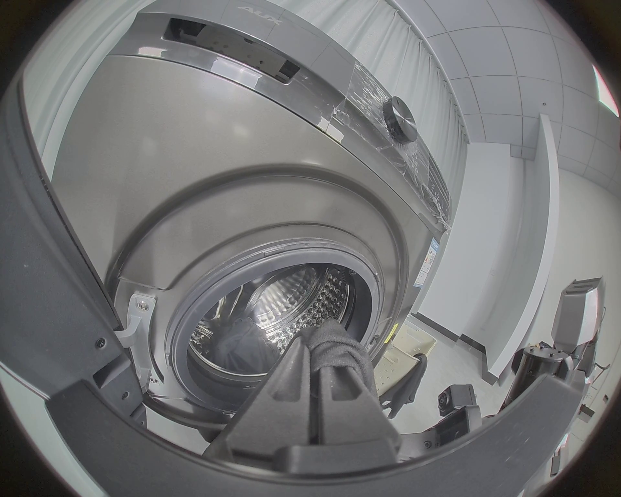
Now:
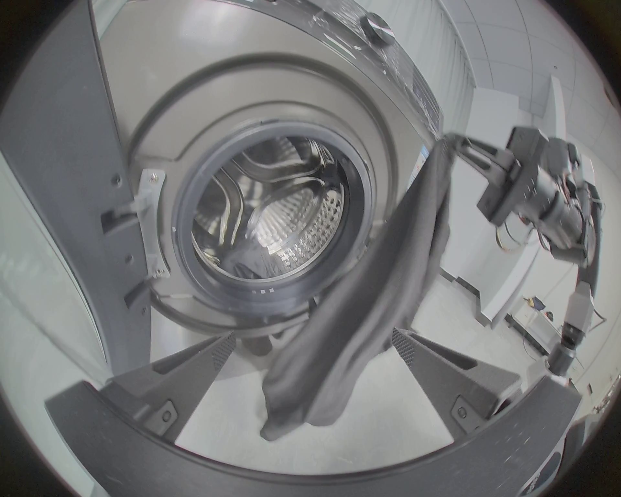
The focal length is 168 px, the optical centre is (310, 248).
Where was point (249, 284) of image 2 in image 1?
[243, 379]
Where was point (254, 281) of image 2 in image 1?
[249, 375]
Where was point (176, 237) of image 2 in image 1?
[169, 358]
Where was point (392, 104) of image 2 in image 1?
[406, 207]
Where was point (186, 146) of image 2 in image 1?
[177, 276]
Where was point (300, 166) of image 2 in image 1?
hidden
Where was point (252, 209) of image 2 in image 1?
[253, 288]
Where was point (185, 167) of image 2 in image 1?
[176, 299]
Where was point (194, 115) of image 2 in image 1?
[184, 242]
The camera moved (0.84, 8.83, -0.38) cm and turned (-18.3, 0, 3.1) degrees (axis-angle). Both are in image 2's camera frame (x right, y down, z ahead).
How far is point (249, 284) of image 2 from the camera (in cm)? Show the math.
Match in image 1: (243, 379)
Lens distortion: too large to triangulate
Depth by eye ≈ 33.5 cm
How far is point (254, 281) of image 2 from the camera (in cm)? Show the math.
Match in image 1: (249, 375)
Lens distortion: too large to triangulate
Depth by eye ≈ 35.1 cm
